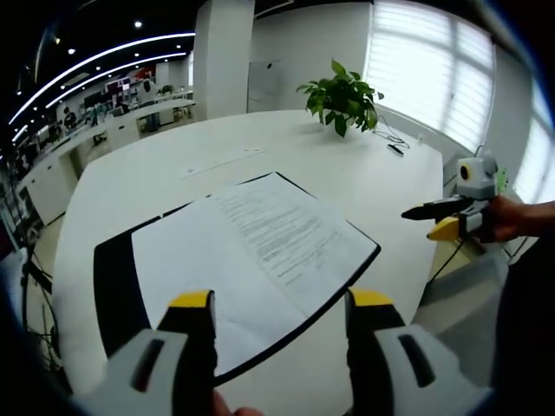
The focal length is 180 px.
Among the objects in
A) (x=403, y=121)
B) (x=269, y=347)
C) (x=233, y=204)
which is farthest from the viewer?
(x=403, y=121)

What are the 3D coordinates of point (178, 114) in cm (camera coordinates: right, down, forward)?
(-273.6, -251.2, 391.0)

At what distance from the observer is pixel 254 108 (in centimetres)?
329.2

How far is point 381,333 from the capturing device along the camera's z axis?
0.168 ft

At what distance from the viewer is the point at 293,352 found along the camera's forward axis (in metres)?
0.169

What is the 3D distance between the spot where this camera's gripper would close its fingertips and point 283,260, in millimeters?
151

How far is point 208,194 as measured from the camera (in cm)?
38.9

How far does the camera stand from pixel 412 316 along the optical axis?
19.3 centimetres

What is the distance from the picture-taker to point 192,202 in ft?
1.170

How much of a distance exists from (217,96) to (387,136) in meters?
2.424

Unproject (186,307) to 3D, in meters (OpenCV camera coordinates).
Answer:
(-0.048, 0.051, 0.075)

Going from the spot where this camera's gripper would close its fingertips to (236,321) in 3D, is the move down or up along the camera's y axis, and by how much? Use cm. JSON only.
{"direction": "down", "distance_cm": 8.2}

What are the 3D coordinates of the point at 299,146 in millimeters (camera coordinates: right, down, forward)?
(73, -225, 647)

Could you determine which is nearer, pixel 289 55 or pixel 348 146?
pixel 348 146

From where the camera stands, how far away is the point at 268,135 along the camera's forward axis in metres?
0.729

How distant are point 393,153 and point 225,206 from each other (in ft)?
2.746

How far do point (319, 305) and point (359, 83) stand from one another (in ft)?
2.925

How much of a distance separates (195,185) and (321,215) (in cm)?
30.0

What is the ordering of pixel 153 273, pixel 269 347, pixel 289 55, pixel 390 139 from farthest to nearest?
pixel 289 55 → pixel 390 139 → pixel 153 273 → pixel 269 347

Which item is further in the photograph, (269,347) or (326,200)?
(326,200)

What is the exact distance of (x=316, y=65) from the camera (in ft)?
6.757

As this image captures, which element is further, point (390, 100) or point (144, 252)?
point (390, 100)

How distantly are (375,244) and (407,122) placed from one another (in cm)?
219.5

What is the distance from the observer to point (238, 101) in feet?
8.557

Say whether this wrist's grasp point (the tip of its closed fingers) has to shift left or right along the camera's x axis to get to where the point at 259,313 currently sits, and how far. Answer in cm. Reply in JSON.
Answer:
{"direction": "left", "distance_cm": 2.8}

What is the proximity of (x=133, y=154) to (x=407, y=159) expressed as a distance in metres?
1.286

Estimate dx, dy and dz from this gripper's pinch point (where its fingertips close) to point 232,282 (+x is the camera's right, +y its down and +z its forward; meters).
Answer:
(-0.068, 0.045, 0.115)
